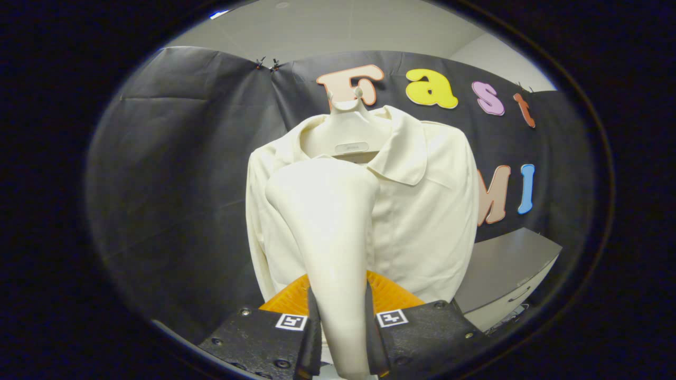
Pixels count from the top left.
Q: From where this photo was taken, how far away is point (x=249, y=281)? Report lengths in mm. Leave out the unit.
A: 447
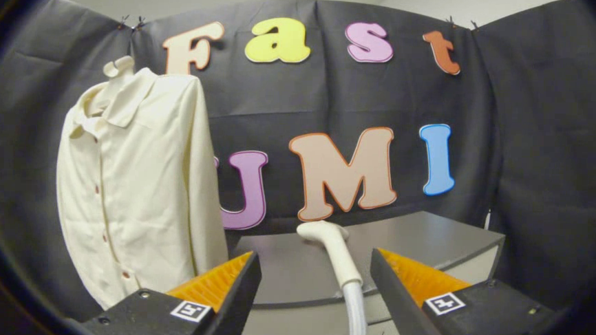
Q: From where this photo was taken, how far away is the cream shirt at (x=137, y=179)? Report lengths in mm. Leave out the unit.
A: 263
